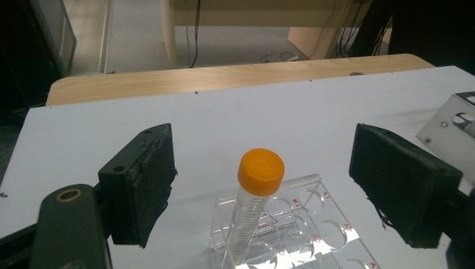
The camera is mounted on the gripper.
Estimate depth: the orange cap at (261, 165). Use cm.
11.1
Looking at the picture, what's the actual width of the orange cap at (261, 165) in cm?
1.9
